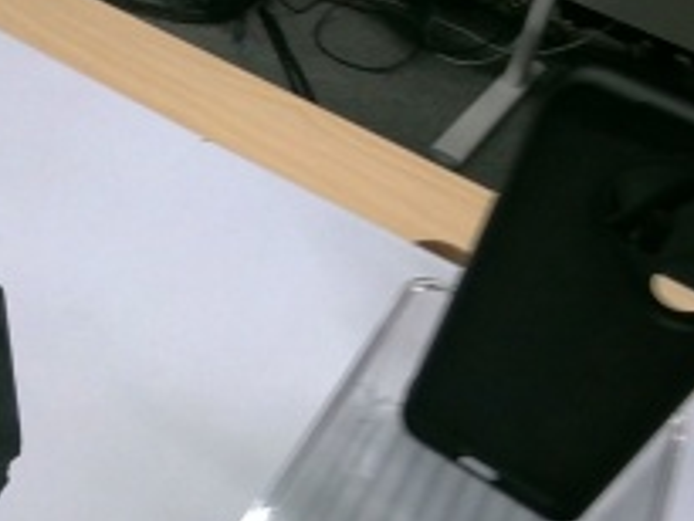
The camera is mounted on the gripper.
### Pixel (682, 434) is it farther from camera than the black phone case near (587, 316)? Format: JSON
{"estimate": true}

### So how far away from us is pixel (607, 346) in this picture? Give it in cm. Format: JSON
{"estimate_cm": 22.4}

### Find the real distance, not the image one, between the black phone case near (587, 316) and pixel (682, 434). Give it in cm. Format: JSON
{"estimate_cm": 14.7}

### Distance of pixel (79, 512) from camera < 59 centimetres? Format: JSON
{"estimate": true}

